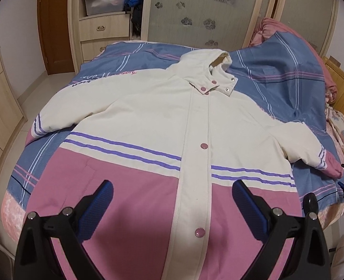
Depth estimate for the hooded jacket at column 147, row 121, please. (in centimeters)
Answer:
29.7 centimeters.
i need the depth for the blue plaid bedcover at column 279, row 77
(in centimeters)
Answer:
55.5 centimeters.
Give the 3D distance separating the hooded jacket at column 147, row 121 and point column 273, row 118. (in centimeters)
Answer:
42.5 centimeters.
